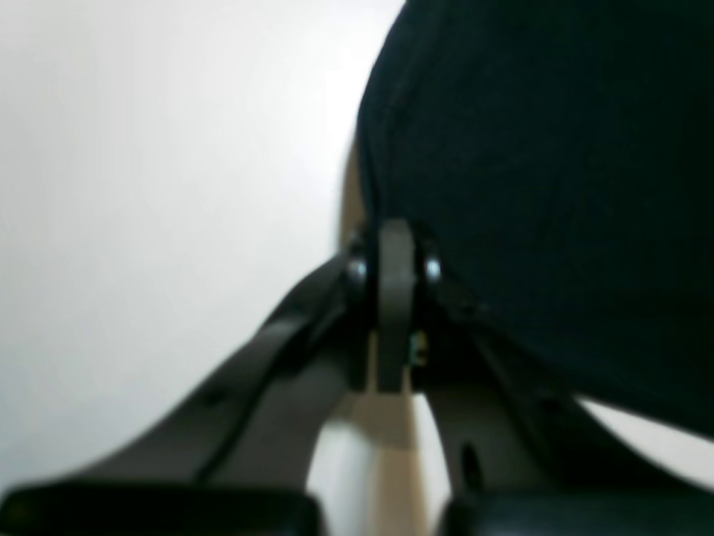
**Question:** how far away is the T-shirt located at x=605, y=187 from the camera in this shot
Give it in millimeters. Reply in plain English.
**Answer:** The estimated depth of the T-shirt located at x=605, y=187 from the camera is 172 millimeters.

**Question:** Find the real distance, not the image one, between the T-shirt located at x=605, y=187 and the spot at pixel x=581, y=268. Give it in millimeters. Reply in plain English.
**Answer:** As the crow flies, the T-shirt located at x=605, y=187 to the spot at pixel x=581, y=268 is 39 millimeters.

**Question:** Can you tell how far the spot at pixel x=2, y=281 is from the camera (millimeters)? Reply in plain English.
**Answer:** The camera depth at the spot at pixel x=2, y=281 is 167 millimeters.

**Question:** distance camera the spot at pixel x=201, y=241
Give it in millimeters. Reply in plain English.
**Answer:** Seen from the camera, the spot at pixel x=201, y=241 lies at a depth of 170 millimeters.

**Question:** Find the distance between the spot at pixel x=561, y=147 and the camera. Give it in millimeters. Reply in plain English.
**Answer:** The spot at pixel x=561, y=147 appears at a camera distance of 173 millimeters.

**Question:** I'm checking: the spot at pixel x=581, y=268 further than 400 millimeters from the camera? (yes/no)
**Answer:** No.

